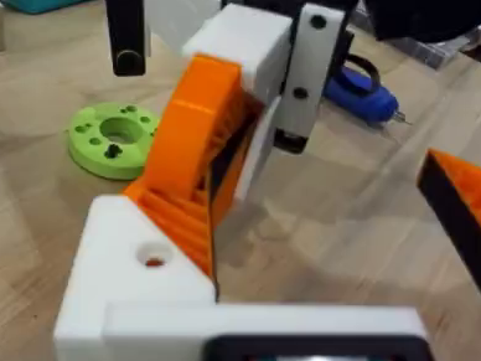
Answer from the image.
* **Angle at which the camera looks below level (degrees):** 41
